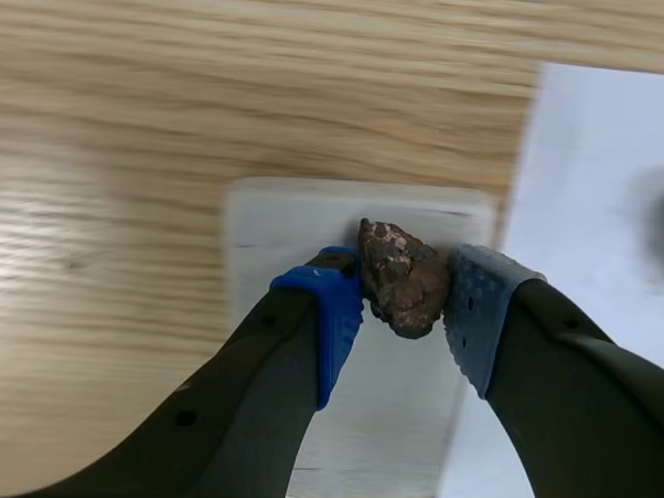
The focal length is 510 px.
Question: What's the additional depth of the surface at [49, 434] compared with the surface at [493, 8], in mm? Reply in plain English.
Answer: Roughly 54 mm.

Question: What's the depth of the surface at [352, 186] in this frame, in mm? Reply in plain English.
Answer: Looks like 116 mm.

Question: Guess how far the surface at [514, 77] is from the lens. Measure in mm. Reply in plain English.
Answer: The camera is 111 mm from the surface at [514, 77].

Question: Less than 200 mm from the camera: is that where the surface at [433, 145] is? Write 1 for yes and 0 for no.
Answer: 1

